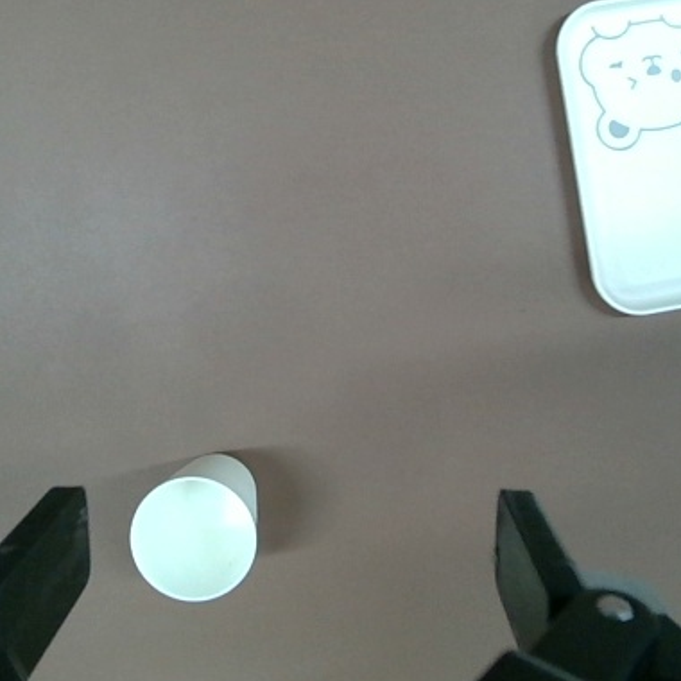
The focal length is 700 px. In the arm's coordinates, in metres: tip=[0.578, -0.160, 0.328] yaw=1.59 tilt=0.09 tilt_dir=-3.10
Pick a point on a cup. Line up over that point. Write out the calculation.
Cup: at (192, 538)
Spot straight below the gripper: (323, 354)
Offset right in the image ≈ -0.080 m
Offset up in the image ≈ -0.101 m
Image right, in the arm's axes = (cos(yaw), sin(yaw)) = (cos(1.59), sin(1.59)) = (-0.019, 1.000)
Image up, in the arm's axes = (-sin(yaw), cos(yaw)) = (-1.000, -0.019)
Move = offset right × image right + offset up × image up = -0.080 × (-0.019, 1.000) + (-0.101) × (-1.000, -0.019) = (0.103, -0.078) m
Target = tip + move = (0.578, -0.160) + (0.103, -0.078) = (0.681, -0.238) m
Distance to move = √(0.103² + (-0.078)²) = 0.129 m
Lined up to begin with (within 0.02 m)? 0.129 ≥ 0.02, so no
